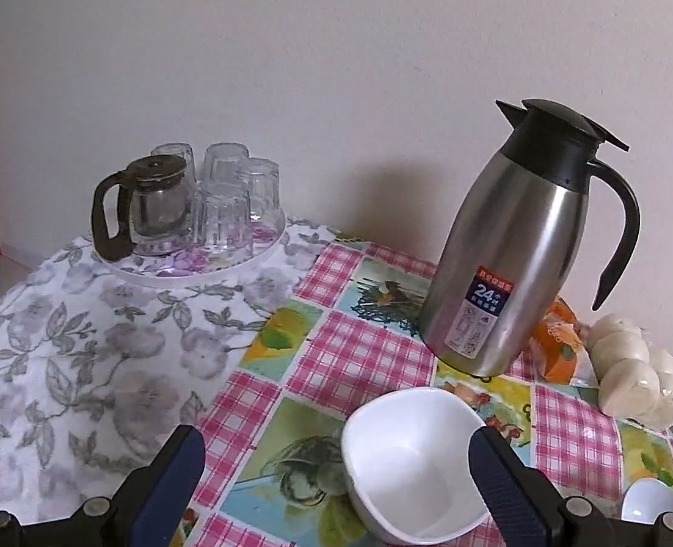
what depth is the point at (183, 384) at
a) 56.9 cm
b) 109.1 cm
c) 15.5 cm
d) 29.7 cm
d) 29.7 cm
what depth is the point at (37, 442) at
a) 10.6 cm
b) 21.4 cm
b) 21.4 cm
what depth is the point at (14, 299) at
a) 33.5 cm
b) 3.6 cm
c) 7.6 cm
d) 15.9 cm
a) 33.5 cm
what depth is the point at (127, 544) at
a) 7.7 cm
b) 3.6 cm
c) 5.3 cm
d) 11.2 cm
c) 5.3 cm
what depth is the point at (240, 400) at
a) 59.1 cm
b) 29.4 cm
b) 29.4 cm
